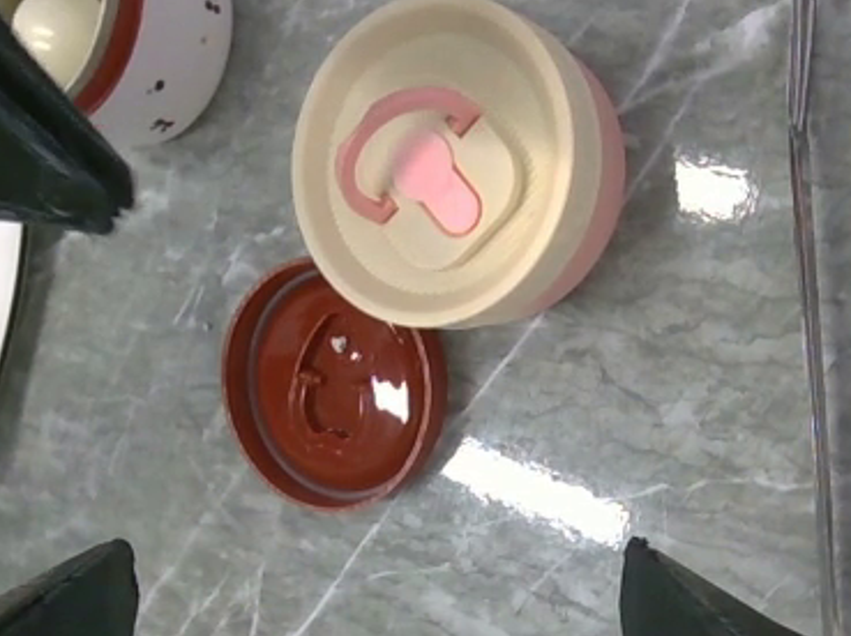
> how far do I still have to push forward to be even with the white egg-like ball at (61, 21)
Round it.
About 34 cm.
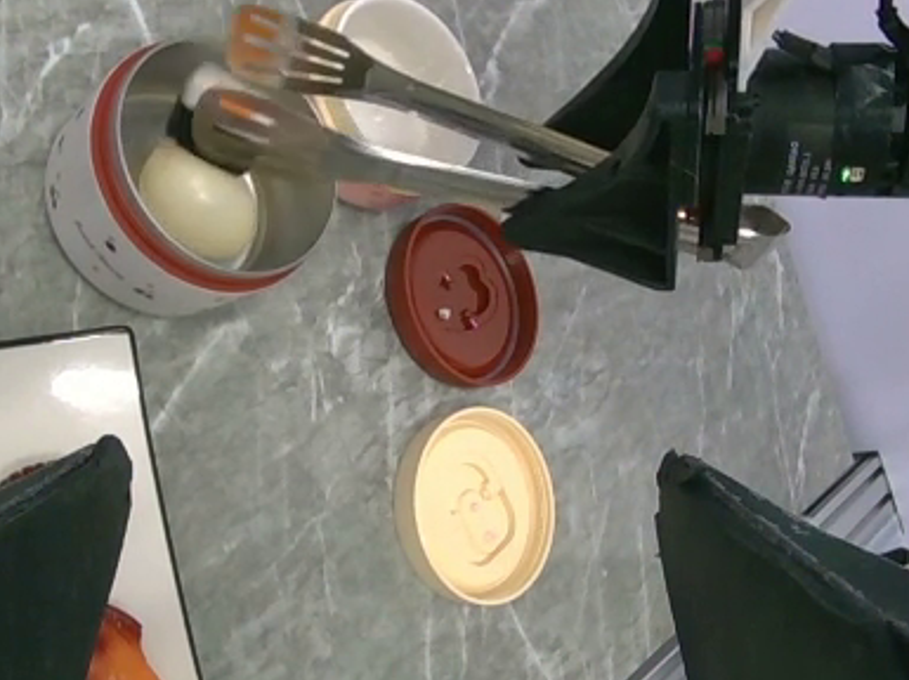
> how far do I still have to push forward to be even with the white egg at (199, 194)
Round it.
About 24 cm.
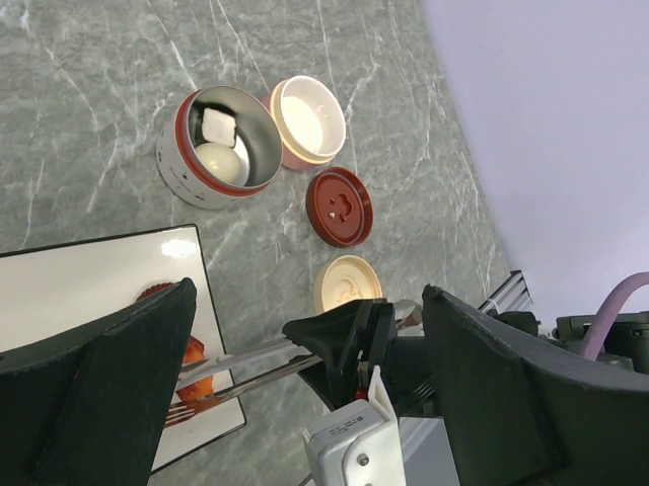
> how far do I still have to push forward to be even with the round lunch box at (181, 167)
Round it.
About 22 cm.
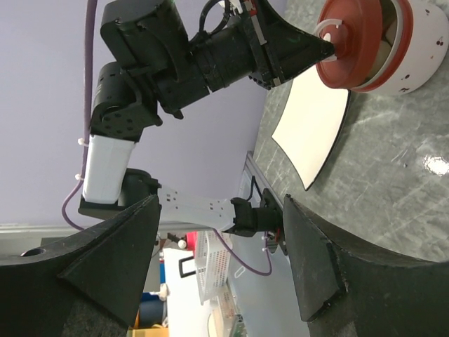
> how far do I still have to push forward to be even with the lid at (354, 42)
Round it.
About 22 cm.
